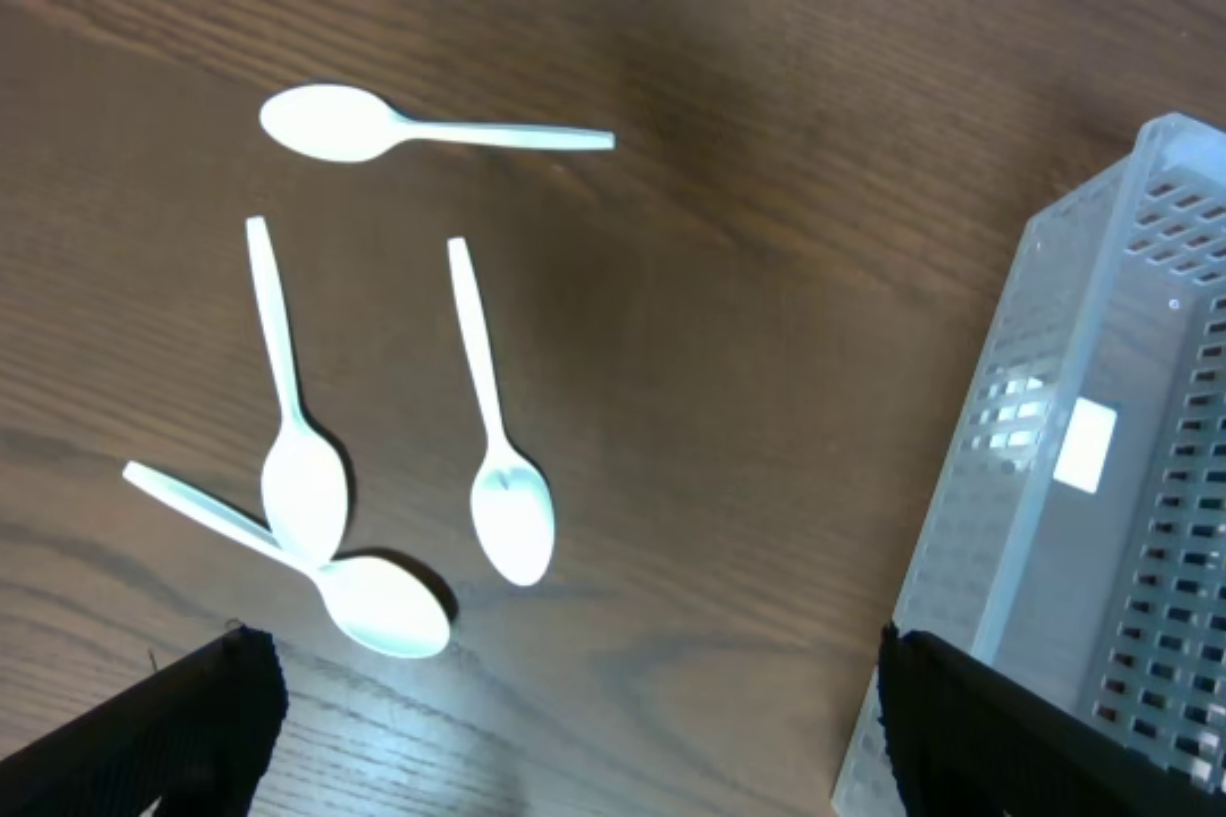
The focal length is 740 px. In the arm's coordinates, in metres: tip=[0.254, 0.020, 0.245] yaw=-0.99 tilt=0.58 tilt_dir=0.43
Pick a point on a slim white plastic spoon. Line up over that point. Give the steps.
Slim white plastic spoon: pixel (514, 523)
Going straight down, the gripper lands at: (520, 542)
Gap right in the image ≈ -0.003 m
Gap up in the image ≈ 0.009 m
Image right, in the arm's axes = (cos(yaw), sin(yaw)) = (cos(-0.99), sin(-0.99)) = (0.549, -0.836)
Image up, in the arm's axes = (-sin(yaw), cos(yaw)) = (0.836, 0.549)
Move = gap right · image right + gap up · image up = -0.003 · (0.549, -0.836) + 0.009 · (0.836, 0.549) = (0.006, 0.007) m
Target = tip + move = (0.254, 0.020) + (0.006, 0.007) = (0.260, 0.027) m
Distance to move = √(0.006² + 0.007²) = 0.009 m
Lined up before the move (within 0.02 m)? 0.009 < 0.02, so yes
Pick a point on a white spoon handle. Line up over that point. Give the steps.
White spoon handle: pixel (257, 237)
Going straight down, the gripper lands at: (520, 542)
Gap right in the image ≈ -0.129 m
Gap up in the image ≈ 0.144 m
Image right, in the arm's axes = (cos(yaw), sin(yaw)) = (cos(-0.99), sin(-0.99)) = (0.549, -0.836)
Image up, in the arm's axes = (-sin(yaw), cos(yaw)) = (0.836, 0.549)
Move = gap right · image right + gap up · image up = -0.129 · (0.549, -0.836) + 0.144 · (0.836, 0.549) = (0.050, 0.187) m
Target = tip + move = (0.254, 0.020) + (0.050, 0.187) = (0.304, 0.207) m
Distance to move = √(0.050² + 0.187²) = 0.194 m
Lined up before the move (within 0.02 m)? 0.194 ≥ 0.02, so no
